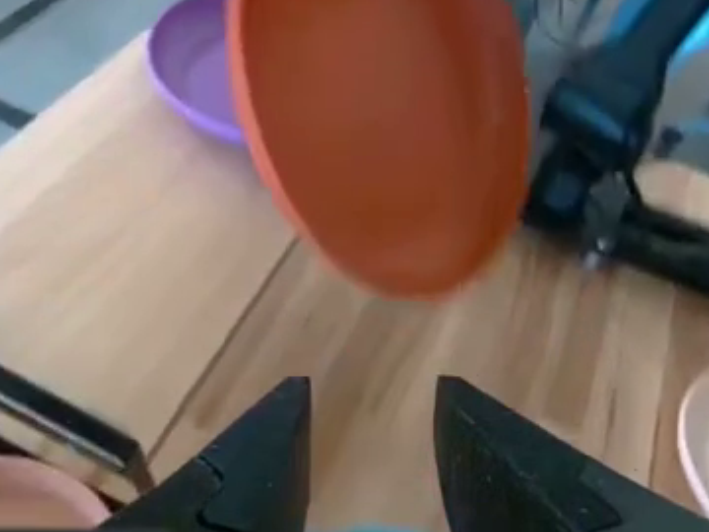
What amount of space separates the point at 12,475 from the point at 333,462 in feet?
0.710

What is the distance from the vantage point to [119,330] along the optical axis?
329 mm

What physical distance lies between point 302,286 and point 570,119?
263mm

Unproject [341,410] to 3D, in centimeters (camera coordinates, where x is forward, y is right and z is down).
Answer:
(48.3, -1.0, 11.1)

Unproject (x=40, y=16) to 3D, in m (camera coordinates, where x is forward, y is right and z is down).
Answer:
(2.211, -1.105, -0.874)

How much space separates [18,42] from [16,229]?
210.8cm

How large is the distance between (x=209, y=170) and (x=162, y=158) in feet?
0.105

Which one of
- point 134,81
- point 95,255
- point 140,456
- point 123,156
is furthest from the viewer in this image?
point 134,81

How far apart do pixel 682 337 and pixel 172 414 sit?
0.475 m

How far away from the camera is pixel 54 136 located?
0.409 meters

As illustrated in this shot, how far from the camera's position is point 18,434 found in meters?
0.429

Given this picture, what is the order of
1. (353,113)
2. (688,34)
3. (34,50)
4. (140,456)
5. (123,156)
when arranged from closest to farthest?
(140,456), (353,113), (123,156), (688,34), (34,50)

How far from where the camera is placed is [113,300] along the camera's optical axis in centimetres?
34.0

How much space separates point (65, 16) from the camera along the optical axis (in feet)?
7.320

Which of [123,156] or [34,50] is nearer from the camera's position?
[123,156]

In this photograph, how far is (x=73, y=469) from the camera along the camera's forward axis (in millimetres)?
419

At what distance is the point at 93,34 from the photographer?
2188mm

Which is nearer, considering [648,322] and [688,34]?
[688,34]

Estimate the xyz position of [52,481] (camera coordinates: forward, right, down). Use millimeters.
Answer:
(401, -199, 142)

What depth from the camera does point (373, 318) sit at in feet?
1.779

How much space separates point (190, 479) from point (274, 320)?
46.0 centimetres

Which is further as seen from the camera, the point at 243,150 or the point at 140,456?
the point at 243,150

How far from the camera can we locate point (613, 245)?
61.6cm
